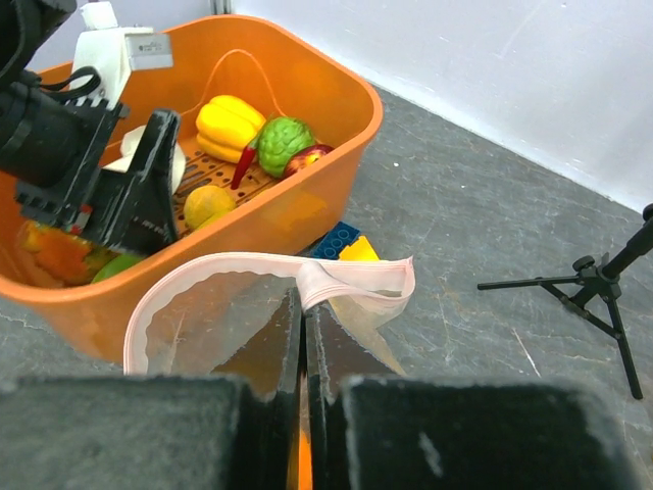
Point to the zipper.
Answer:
(358, 287)

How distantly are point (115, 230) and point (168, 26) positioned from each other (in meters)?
0.698

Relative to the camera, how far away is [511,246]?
0.566 metres

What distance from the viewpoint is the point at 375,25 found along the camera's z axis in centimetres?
72.1

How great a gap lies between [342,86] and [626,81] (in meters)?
0.376

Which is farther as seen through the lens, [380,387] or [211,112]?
[211,112]

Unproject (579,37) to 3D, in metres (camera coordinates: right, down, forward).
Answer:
(0.320, -0.264, 0.570)

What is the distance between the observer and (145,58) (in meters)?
0.309

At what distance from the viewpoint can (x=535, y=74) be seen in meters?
0.627

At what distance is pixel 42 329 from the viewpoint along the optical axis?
434mm

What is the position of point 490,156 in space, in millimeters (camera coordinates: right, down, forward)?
(244, -132, 670)

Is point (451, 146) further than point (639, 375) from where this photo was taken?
Yes

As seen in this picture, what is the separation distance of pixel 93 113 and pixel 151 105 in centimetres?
26.5

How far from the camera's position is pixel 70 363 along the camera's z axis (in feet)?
1.365

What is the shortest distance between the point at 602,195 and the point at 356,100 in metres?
0.410

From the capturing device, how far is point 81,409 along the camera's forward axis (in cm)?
3.2

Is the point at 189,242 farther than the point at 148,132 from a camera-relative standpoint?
Yes

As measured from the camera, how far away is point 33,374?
406 mm
